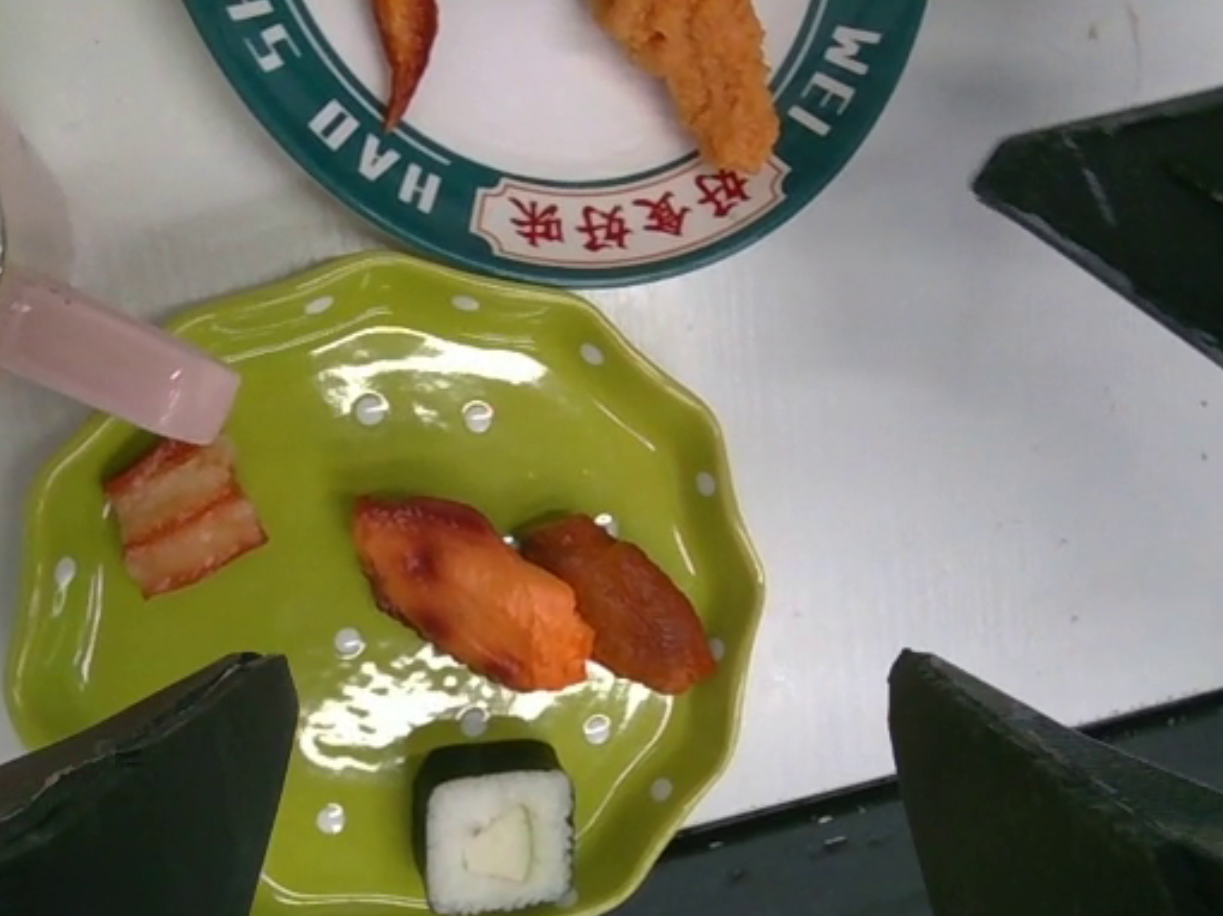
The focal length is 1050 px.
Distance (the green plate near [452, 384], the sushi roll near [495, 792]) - 4.3 in
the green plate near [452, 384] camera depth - 10.9 in
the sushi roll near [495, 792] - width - 1.7 in
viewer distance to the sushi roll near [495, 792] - 10.9 in
